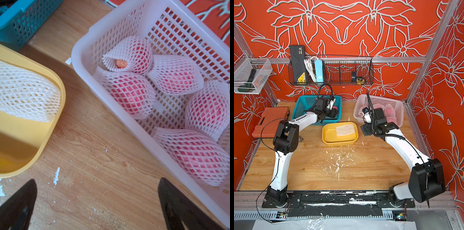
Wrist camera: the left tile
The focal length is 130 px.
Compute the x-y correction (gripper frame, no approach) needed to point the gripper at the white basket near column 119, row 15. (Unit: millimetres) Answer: Right by 35 mm, up by 129 mm.
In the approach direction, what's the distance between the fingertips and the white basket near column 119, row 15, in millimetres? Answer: ~217 mm.
